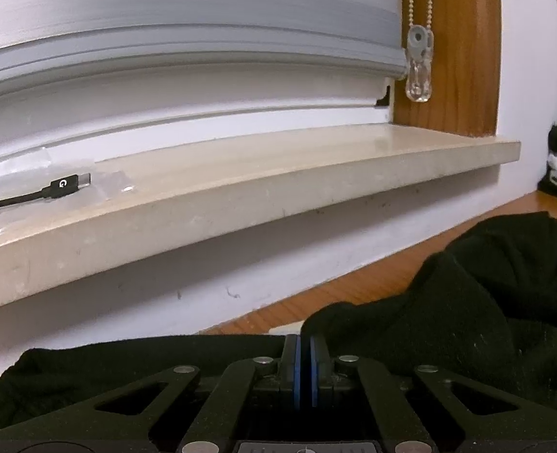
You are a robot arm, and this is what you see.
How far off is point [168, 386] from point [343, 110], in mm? Approx. 364 millimeters.
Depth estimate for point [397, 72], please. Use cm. Approx. 37.5 centimeters.
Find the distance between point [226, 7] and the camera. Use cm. Approx. 25.0 centimeters.
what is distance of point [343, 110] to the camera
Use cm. Approx. 38.9 centimeters.
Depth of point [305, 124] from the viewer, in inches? Approx. 14.3 inches.
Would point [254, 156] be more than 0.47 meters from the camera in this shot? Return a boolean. False
